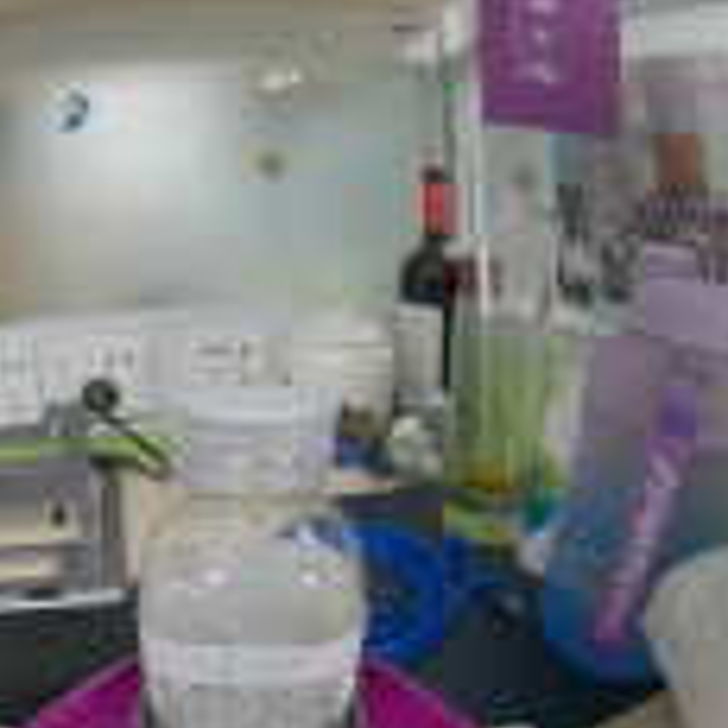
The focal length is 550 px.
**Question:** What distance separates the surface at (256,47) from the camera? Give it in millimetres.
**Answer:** Maybe 481 millimetres.

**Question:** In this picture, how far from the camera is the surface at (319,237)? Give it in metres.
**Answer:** Roughly 0.566 metres from the viewpoint.

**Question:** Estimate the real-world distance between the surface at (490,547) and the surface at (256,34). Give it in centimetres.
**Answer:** Approximately 50.9 centimetres.

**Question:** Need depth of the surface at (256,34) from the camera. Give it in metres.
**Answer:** I'd say 0.476 metres.

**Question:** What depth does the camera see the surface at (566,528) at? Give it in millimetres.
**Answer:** Approximately 283 millimetres.

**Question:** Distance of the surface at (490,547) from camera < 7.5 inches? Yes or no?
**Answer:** no

